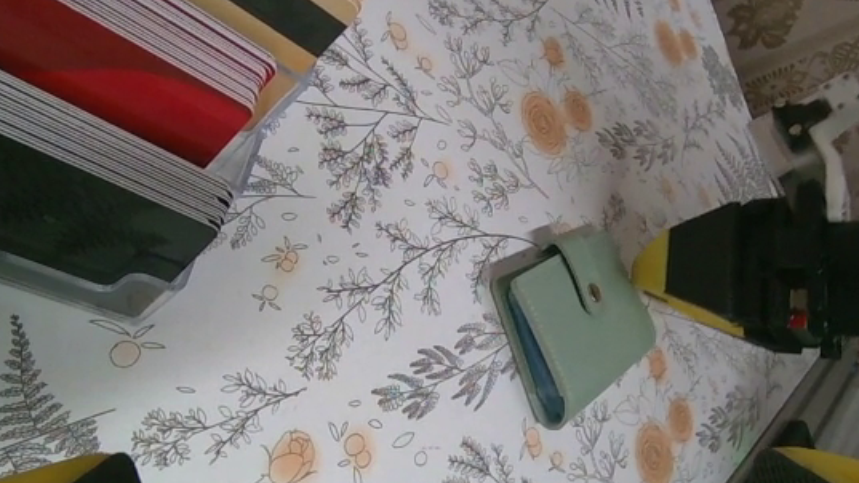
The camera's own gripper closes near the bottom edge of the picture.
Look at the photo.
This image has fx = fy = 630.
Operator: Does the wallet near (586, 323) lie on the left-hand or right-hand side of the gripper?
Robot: Right.
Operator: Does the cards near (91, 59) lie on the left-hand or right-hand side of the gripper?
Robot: Left.
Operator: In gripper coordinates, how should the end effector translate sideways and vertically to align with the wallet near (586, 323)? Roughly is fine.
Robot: 8 centimetres right, 10 centimetres down.
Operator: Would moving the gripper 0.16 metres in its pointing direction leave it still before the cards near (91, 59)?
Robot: No.
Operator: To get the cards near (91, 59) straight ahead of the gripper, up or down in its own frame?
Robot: Up.
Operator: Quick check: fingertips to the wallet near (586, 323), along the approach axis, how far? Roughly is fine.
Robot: 20 centimetres.
